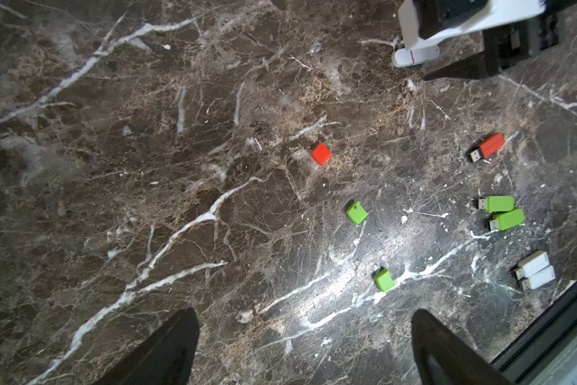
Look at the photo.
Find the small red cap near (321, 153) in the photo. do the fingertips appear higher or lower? Lower.
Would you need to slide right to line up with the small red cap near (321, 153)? Yep.
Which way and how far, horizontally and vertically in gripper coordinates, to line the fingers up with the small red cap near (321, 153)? 0.8 inches right, 0.8 inches up.
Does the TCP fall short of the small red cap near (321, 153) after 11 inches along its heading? Nope.
